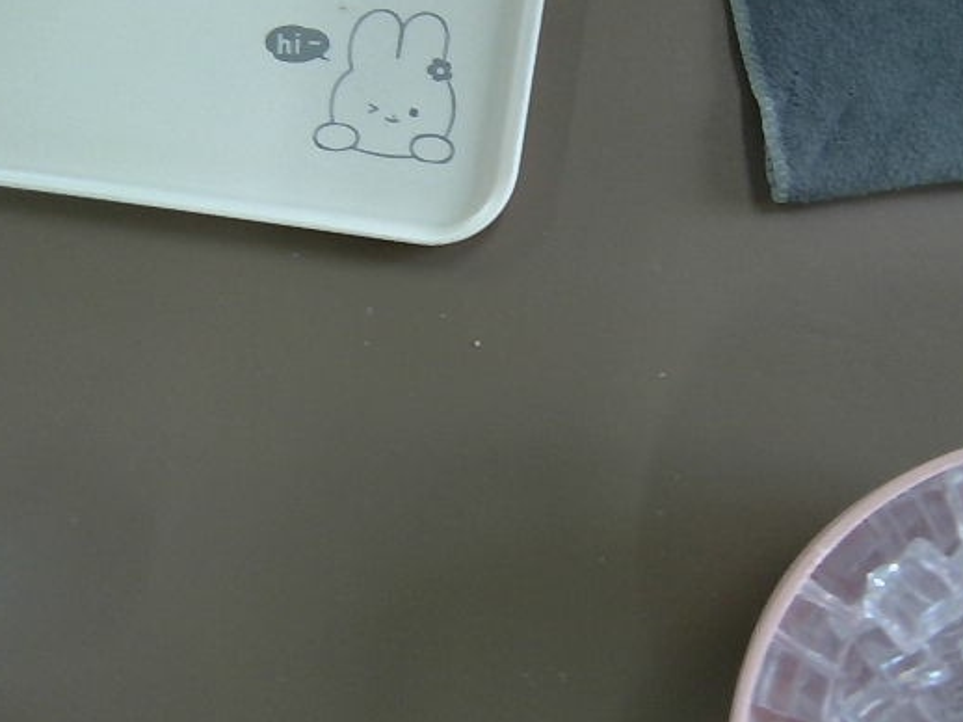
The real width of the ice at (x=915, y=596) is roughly 0.029 m.
